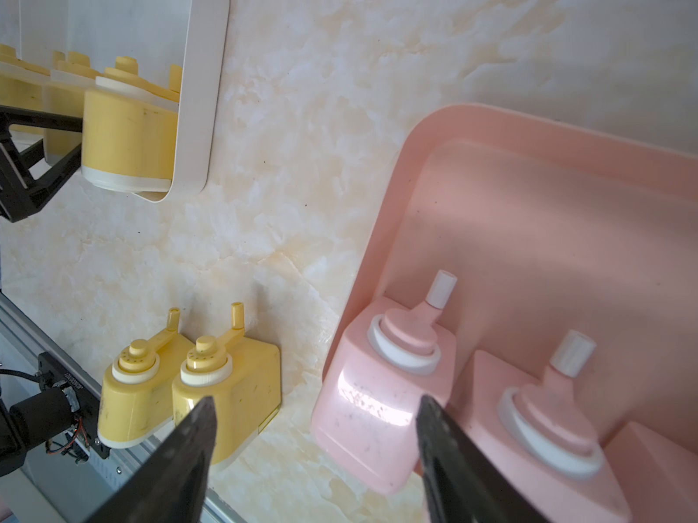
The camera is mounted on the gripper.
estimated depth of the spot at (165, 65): 25.2 centimetres.
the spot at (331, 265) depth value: 22.5 centimetres.
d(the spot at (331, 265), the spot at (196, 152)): 14.4 centimetres.
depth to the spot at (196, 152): 22.9 centimetres.
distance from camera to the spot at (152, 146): 20.0 centimetres.
